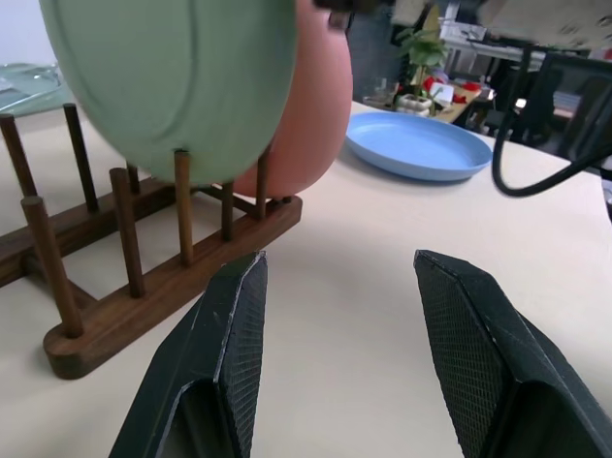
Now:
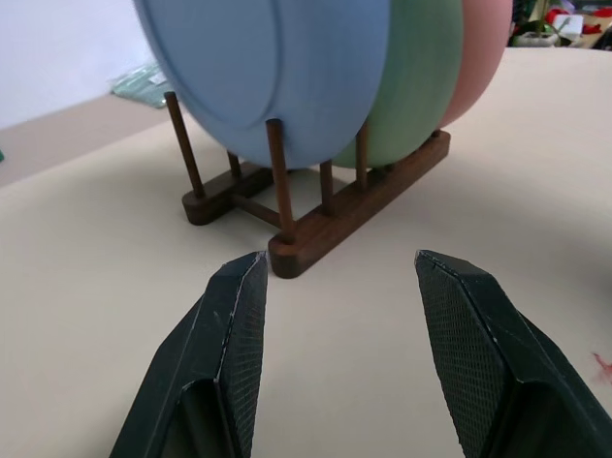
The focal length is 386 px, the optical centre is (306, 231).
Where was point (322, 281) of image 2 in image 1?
[113, 384]
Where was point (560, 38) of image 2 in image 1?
[434, 103]
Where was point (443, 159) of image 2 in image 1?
[295, 225]
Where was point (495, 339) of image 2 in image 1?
on the gripper
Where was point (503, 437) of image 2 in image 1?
on the gripper
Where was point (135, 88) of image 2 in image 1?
out of view
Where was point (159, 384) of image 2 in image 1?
on the gripper
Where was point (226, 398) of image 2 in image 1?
on the gripper
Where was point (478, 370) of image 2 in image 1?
on the gripper
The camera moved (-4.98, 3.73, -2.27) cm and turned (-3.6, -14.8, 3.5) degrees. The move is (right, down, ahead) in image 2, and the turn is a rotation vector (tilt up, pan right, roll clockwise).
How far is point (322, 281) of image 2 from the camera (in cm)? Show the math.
In image 1: (113, 384)
Lens distortion: small
With the camera's turn undone = (113, 384) rotated by (3.6, 14.8, -3.5) degrees = (236, 353)
Parallax in x = 236 - 322 = -86 px
Pixels from centre = 236 - 306 = -70 px
Depth = (focal length · move right - pixels from centre · move ahead) / parallax = (386 · (-4.98) - (-70) · (-2.27)) / (-86) = (-1922.28 - 158.9) / (-86) = -2081.18 / (-86) = 24.2 cm
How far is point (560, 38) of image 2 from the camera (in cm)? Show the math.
In image 1: (434, 103)
Lens distortion: small
With the camera's turn undone = (434, 103) rotated by (3.6, 14.8, -3.5) degrees = (553, 44)
Parallax in x = 553 - 560 = -7 px, too small to triangulate
Estimated depth ≈ 127.8 cm
